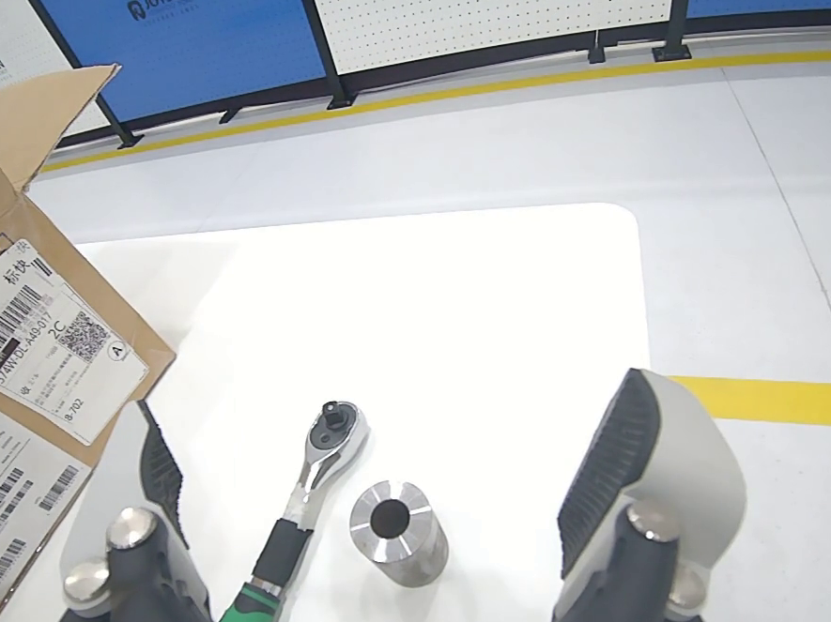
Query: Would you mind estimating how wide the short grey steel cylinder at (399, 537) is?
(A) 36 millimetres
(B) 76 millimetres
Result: (A)
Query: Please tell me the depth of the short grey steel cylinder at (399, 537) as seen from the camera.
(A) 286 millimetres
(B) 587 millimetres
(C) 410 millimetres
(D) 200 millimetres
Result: (D)
